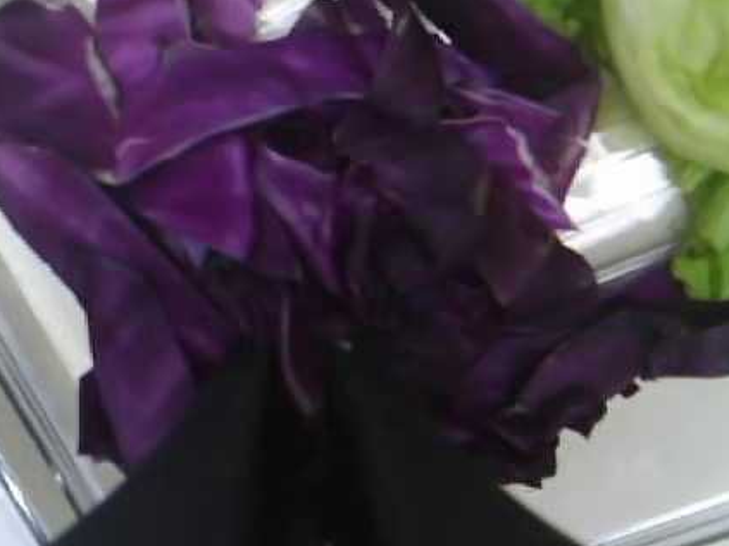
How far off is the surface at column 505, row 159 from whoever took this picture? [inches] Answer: 6.3in.
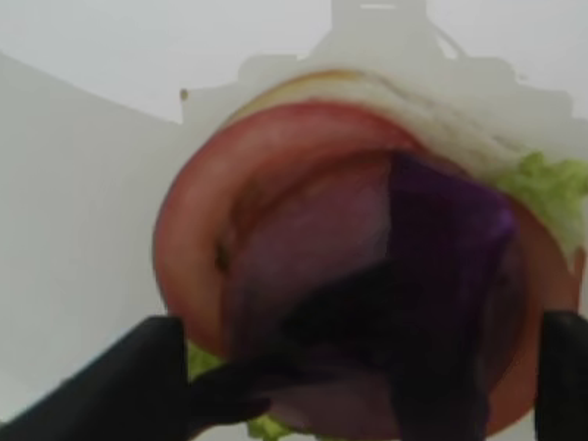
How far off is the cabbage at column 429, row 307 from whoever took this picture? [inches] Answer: 4.8in.
